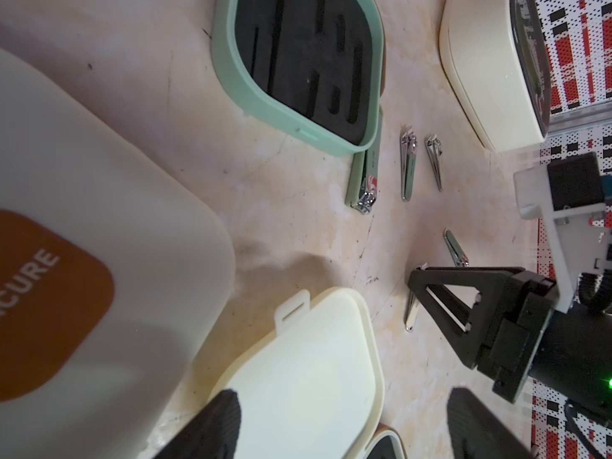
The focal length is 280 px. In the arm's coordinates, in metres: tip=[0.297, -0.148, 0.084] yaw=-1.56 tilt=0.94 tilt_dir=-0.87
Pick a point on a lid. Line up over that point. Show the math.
Lid: pixel (306, 381)
Where the gripper would land: (256, 365)
Gap right in the image ≈ 0.037 m
Gap up in the image ≈ -0.018 m
Image right, in the arm's axes = (cos(yaw), sin(yaw)) = (cos(-1.56), sin(-1.56)) = (0.011, -1.000)
Image up, in the arm's axes = (-sin(yaw), cos(yaw)) = (1.000, 0.011)
Move = gap right * image right + gap up * image up = 0.037 * (0.011, -1.000) + (-0.018) * (1.000, 0.011) = (-0.018, -0.037) m
Target = tip + move = (0.297, -0.148) + (-0.018, -0.037) = (0.279, -0.185) m
Distance to move = sqrt((-0.018)^2 + (-0.037)^2) = 0.041 m
Lined up to begin with (within 0.02 m)? 0.041 >= 0.02, so no
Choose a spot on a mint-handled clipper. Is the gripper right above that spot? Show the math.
Mint-handled clipper: pixel (362, 187)
Where the gripper would land: (256, 365)
Gap right in the image ≈ 0.077 m
Gap up in the image ≈ 0.093 m
Image right, in the arm's axes = (cos(yaw), sin(yaw)) = (cos(-1.56), sin(-1.56)) = (0.011, -1.000)
Image up, in the arm's axes = (-sin(yaw), cos(yaw)) = (1.000, 0.011)
Move = gap right * image right + gap up * image up = 0.077 * (0.011, -1.000) + 0.093 * (1.000, 0.011) = (0.094, -0.076) m
Target = tip + move = (0.297, -0.148) + (0.094, -0.076) = (0.391, -0.224) m
Distance to move = sqrt(0.094^2 + (-0.076)^2) = 0.121 m
Lined up (within 0.02 m)? 0.121 >= 0.02, so no
